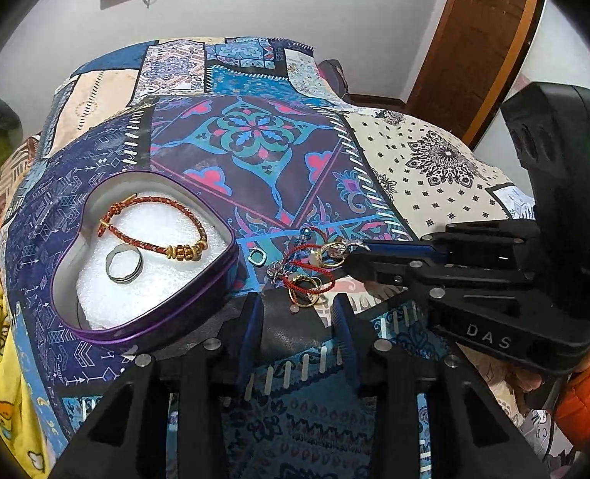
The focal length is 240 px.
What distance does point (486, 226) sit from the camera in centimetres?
12.3

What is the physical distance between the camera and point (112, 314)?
0.080m

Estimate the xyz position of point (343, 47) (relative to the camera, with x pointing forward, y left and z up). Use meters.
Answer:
(1.213, -0.330, 1.327)

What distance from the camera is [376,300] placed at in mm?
137

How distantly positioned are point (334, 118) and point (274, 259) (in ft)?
0.575

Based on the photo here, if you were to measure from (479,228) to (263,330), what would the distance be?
0.149 meters

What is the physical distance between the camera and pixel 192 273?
99 millimetres

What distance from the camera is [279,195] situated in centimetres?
17.2

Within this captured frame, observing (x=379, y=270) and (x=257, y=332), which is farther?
(x=379, y=270)

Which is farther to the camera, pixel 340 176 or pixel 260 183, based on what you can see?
pixel 340 176

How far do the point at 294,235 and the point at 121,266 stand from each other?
0.356 ft

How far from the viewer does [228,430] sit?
0.246ft

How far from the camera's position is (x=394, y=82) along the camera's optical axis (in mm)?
1616

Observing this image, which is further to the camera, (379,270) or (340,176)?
(340,176)

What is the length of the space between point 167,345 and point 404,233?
18.7 cm

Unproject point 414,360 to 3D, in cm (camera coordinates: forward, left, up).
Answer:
(6.6, -4.1, -4.2)

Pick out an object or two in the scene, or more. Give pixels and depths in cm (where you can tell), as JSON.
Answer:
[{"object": "purple heart-shaped tin", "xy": [117, 330], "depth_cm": 6.9}, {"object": "small silver-blue ring", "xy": [257, 258]}, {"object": "red braided bracelet", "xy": [159, 220]}, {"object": "silver ring", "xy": [124, 265]}, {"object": "wooden door", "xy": [471, 50]}, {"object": "patchwork cloth", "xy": [258, 146], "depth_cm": 18.3}]

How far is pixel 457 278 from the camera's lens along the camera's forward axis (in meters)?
0.086
